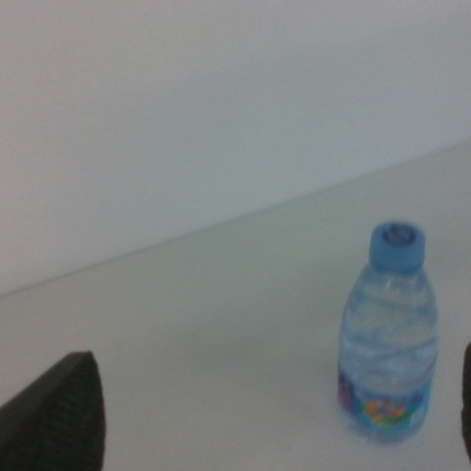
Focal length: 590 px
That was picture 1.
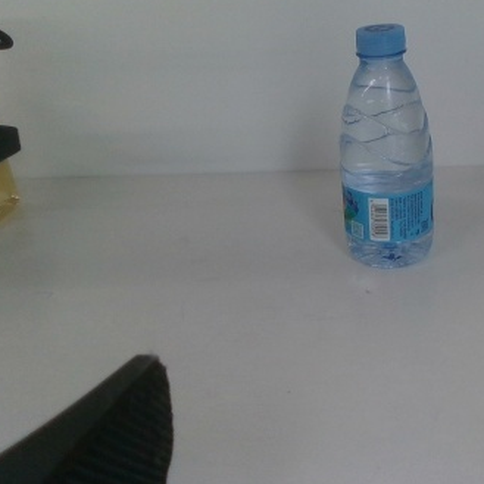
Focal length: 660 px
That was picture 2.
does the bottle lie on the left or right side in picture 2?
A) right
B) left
A)
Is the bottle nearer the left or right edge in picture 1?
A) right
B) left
A)
